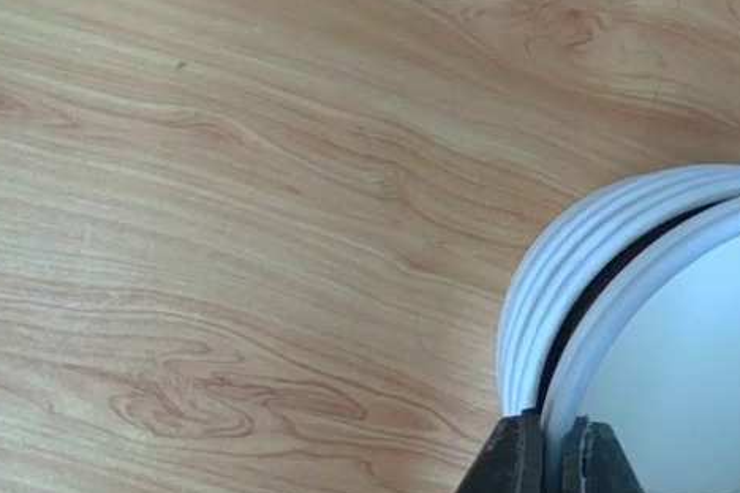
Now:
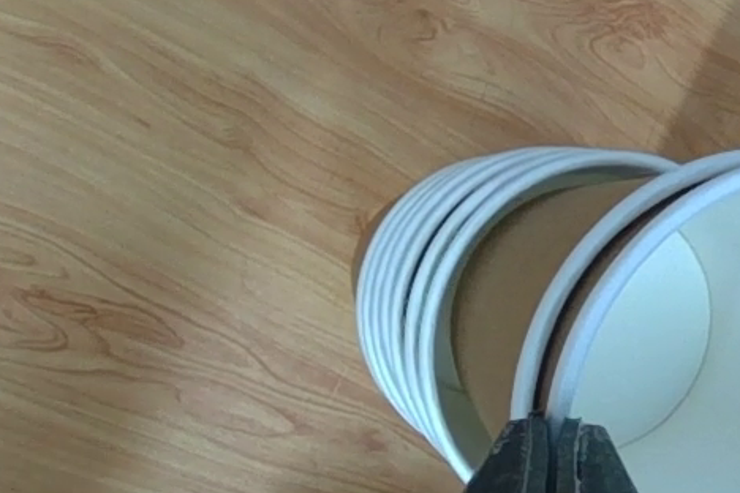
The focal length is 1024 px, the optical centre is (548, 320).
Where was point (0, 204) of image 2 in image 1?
[169, 296]
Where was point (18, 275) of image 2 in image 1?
[196, 365]
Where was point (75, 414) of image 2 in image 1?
out of view
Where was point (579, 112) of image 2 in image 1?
out of view
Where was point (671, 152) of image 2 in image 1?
out of view
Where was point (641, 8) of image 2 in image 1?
out of view
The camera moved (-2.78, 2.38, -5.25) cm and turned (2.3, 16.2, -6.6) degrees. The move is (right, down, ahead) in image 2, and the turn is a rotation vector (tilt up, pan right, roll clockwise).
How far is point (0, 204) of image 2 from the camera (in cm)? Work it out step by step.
Same point in image 1: (169, 296)
Lens distortion: small
Without the rotation = (169, 296) rotated by (-2.3, -16.2, 6.6) degrees = (-205, 268)
Shift in x = -205 - 0 = -205 px
Pixels from centre = -205 - 548 = -753 px
Depth = (focal length · move right - pixels from centre · move ahead) / shift = (1024 · (-2.78) - (-753) · (-5.25)) / (-205) = (-2846.72 - 3953.25) / (-205) = -6799.97 / (-205) = 33.2 cm
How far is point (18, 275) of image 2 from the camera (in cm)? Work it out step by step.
Same point in image 1: (196, 365)
Lens distortion: small
Without the rotation = (196, 365) rotated by (-2.3, -16.2, 6.6) degrees = (-180, 351)
Shift in x = -180 - 18 = -198 px
Pixels from centre = -180 - 548 = -728 px
Depth = (focal length · move right - pixels from centre · move ahead) / shift = (1024 · (-2.78) - (-728) · (-5.25)) / (-198) = (-2846.72 - 3822) / (-198) = -6668.72 / (-198) = 33.7 cm
